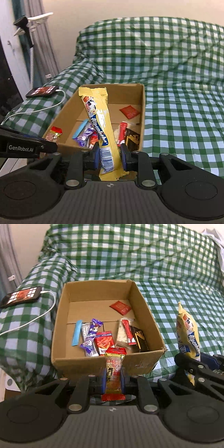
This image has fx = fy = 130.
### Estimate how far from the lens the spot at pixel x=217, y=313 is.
60.4 cm.

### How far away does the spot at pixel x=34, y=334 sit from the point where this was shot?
29.9 cm.

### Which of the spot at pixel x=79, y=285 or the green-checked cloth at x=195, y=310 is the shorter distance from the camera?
The spot at pixel x=79, y=285.

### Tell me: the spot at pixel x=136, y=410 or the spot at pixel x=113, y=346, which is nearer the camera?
The spot at pixel x=136, y=410.

